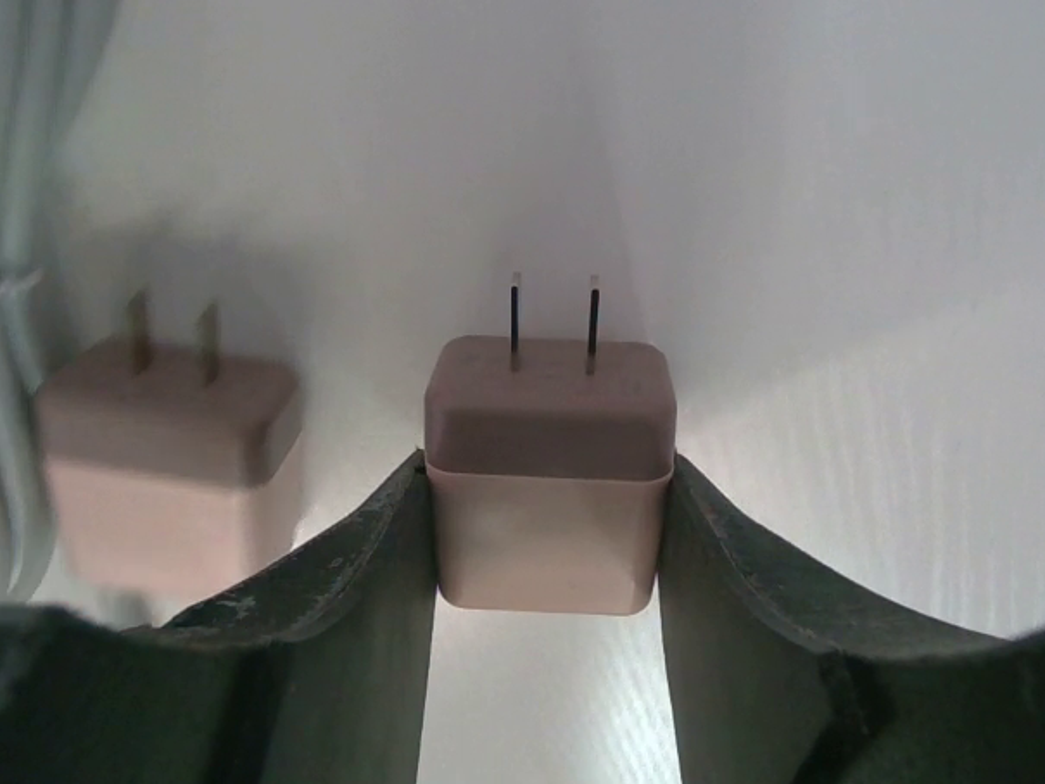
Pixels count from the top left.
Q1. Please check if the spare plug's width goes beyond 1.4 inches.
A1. yes

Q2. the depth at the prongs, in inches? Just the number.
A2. 5.6

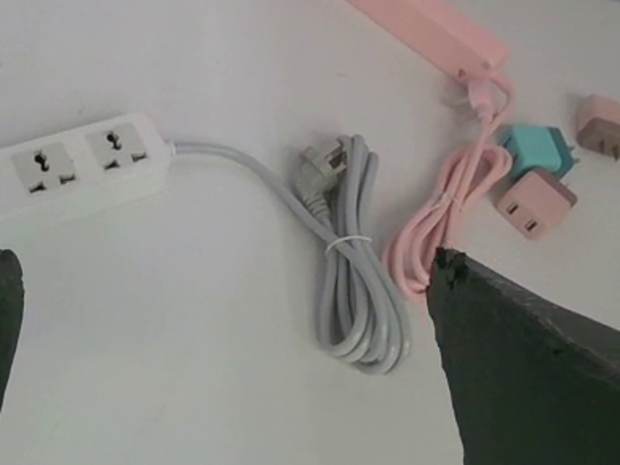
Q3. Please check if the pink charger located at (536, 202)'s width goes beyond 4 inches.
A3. no

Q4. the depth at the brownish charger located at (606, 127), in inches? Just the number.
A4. 22.7

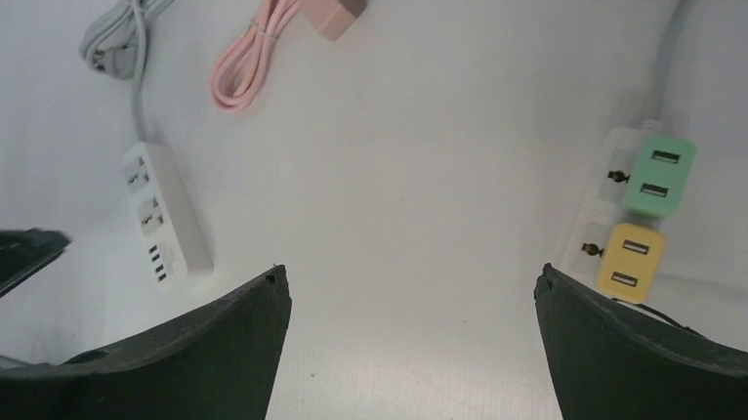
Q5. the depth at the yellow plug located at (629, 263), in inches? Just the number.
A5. 8.8

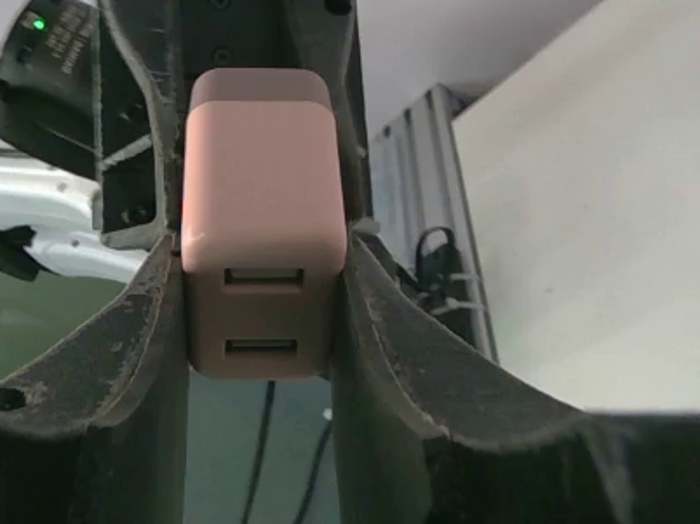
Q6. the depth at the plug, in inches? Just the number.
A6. 4.5

